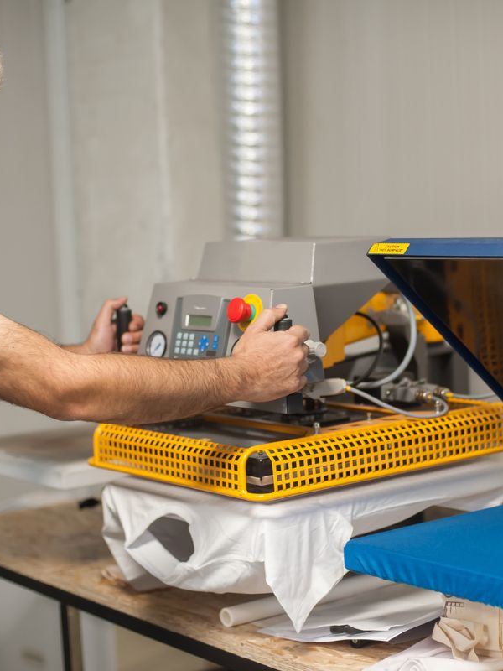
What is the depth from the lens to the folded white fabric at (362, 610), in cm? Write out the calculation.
Edges: (290, 640), (441, 595)
True span across the view ≈ 24.3 cm
Span in the image = sqrt((441 - 290)^2 + (640 - 595)^2) = 158 px
Focal length ≈ 1040 px
Distance = focal length * true span / span in the image = 1040 * 24.3 / 158 = 159.9 cm
